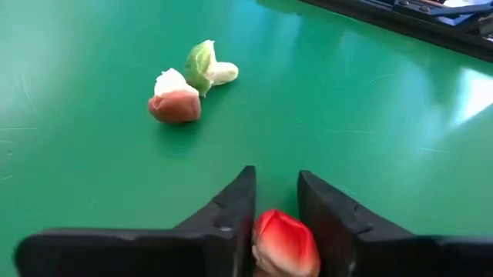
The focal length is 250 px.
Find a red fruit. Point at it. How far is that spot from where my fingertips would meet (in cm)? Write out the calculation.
Where the fingertips would meet: pixel (271, 185), depth ≈ 11.0 cm
Red fruit: pixel (285, 250), depth ≈ 7.4 cm
Ahead = object depth − fingertip depth = 7.4 − 11.0 = -3.6 cm
Right of the fingertips ≈ 0.1 cm
Down from the fingertips ≈ 1.4 cm
Distance = √(ahead² + right² + down²) = √((-3.6)² + 0.1² + 1.4²) = 3.9 cm
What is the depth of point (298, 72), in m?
0.16
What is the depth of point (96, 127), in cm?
12.2
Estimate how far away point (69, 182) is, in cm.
10.4
